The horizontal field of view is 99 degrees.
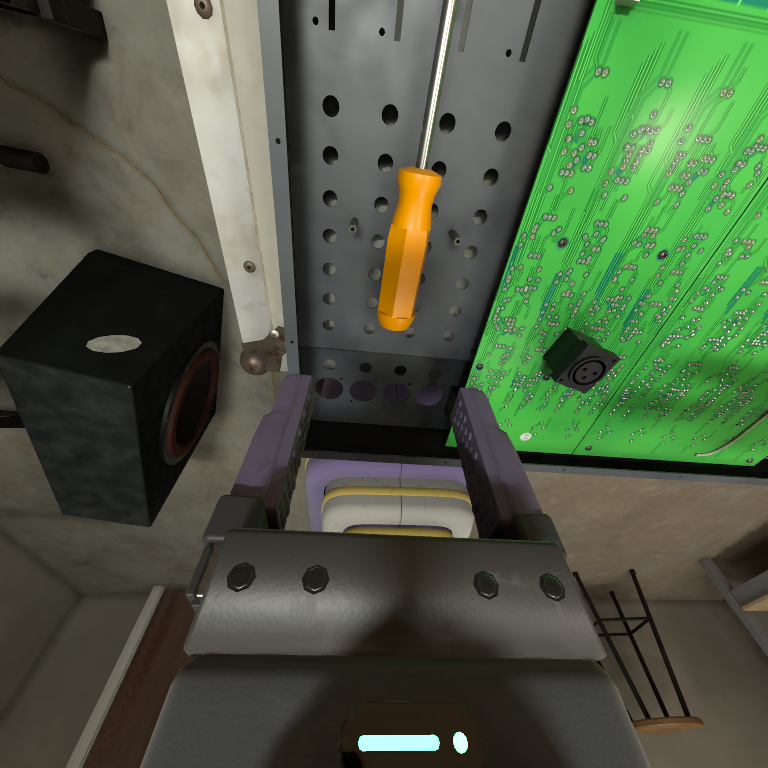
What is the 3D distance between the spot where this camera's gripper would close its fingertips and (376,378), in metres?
0.144

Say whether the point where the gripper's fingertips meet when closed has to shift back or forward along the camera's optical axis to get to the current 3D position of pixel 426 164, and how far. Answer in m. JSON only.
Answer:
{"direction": "forward", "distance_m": 0.033}

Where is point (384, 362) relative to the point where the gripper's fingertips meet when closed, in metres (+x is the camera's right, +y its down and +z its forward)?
(0.000, -0.022, 0.134)

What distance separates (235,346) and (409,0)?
34.31 inches

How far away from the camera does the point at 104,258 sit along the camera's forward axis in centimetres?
71.7

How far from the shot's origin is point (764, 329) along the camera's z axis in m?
0.216

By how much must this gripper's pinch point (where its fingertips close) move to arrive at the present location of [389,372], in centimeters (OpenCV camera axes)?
(0.4, -1.5, 14.0)

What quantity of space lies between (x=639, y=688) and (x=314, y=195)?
2743mm

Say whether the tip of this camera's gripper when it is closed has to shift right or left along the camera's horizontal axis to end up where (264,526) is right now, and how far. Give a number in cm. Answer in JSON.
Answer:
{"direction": "left", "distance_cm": 3.0}

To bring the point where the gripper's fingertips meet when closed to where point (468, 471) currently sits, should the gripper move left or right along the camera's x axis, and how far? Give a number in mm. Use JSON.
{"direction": "right", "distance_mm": 28}

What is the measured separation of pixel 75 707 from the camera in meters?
1.555

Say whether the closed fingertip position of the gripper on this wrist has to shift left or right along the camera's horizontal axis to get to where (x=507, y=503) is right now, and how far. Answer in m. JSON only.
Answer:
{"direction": "right", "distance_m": 0.033}

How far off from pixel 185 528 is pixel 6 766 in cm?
122.2

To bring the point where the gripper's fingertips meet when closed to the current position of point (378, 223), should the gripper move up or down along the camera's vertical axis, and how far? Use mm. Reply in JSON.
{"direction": "up", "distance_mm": 99}

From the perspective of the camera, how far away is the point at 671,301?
0.203 m

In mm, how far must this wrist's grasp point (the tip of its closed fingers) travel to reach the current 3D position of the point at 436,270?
116

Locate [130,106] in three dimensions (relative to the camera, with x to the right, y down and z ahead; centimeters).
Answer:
(-45.6, -49.9, 58.9)

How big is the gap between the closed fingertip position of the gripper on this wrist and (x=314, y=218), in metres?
0.124

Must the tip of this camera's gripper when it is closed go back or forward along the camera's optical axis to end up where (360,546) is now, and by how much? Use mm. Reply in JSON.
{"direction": "back", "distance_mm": 66}

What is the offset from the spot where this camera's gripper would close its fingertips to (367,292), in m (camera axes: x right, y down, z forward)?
(-0.011, -0.066, 0.088)
